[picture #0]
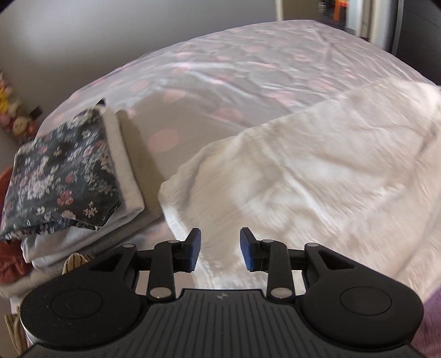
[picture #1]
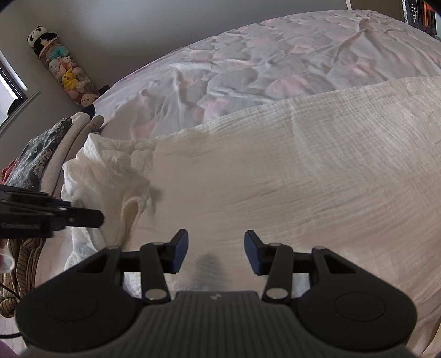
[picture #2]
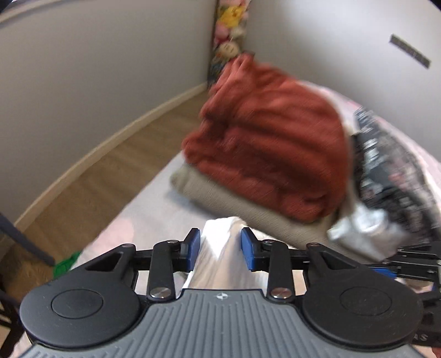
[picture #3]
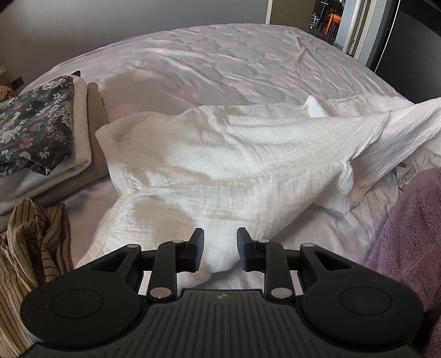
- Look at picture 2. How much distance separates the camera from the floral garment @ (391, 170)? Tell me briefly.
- Somewhere near 0.175 metres.
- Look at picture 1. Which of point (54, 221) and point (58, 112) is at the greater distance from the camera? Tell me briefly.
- That would be point (58, 112).
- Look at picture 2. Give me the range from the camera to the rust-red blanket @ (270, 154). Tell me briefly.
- Looks like 0.221 metres.
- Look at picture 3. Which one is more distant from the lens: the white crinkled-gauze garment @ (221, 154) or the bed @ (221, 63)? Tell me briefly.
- Farther: the bed
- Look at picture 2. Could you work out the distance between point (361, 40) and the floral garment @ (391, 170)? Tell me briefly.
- I get 1.661 metres.
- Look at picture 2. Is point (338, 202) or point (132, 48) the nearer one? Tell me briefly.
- Point (338, 202) is in front.
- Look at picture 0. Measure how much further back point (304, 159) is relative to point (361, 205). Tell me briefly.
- 0.056 metres behind.
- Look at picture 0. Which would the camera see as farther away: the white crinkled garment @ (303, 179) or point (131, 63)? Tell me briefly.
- Point (131, 63) is further.
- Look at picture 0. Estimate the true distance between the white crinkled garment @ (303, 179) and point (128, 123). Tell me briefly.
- The distance is about 0.364 metres.
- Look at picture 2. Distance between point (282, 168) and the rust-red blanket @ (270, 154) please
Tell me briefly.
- approx 0.027 metres
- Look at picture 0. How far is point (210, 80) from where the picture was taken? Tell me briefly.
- Point (210, 80) sits about 0.537 metres away.
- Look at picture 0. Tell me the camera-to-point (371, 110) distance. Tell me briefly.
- The camera is 0.392 metres from point (371, 110).
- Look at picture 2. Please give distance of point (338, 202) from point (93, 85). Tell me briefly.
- 1.059 metres or so.
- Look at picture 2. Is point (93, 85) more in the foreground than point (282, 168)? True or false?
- false
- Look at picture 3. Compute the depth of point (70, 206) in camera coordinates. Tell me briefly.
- Looks like 0.278 metres.
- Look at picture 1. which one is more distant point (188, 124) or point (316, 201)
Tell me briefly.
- Point (188, 124), I'd say.
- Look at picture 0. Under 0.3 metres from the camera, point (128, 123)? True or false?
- false
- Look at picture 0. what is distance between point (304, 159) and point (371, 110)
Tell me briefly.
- Somewhere around 0.285 metres.
